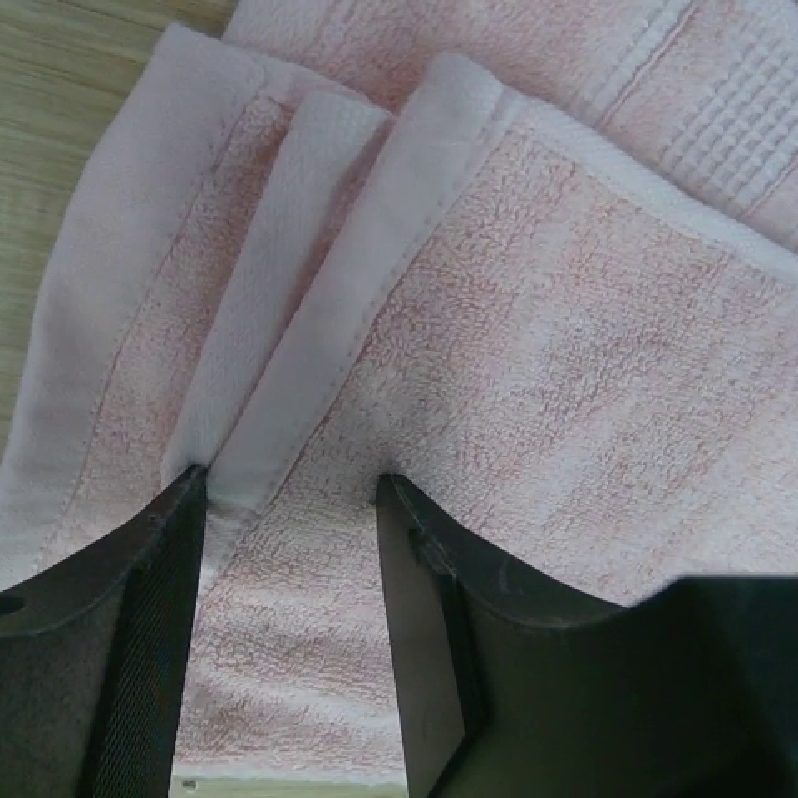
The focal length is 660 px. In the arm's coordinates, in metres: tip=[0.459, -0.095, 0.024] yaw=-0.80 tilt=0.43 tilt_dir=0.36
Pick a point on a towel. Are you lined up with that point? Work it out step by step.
Towel: pixel (717, 90)
Where the gripper would land: (296, 482)
Gap right in the image ≈ 0.085 m
Gap up in the image ≈ 0.082 m
Image right, in the arm's axes = (cos(yaw), sin(yaw)) = (cos(-0.80), sin(-0.80)) = (0.697, -0.717)
Image up, in the arm's axes = (-sin(yaw), cos(yaw)) = (0.717, 0.697)
Move = gap right × image right + gap up × image up = 0.085 × (0.697, -0.717) + 0.082 × (0.717, 0.697) = (0.118, -0.004) m
New position = tip + move = (0.459, -0.095) + (0.118, -0.004) = (0.577, -0.099) m
Length of the move = √(0.118² + (-0.004)²) = 0.118 m
Lined up (within 0.02 m)? 0.118 ≥ 0.02, so no
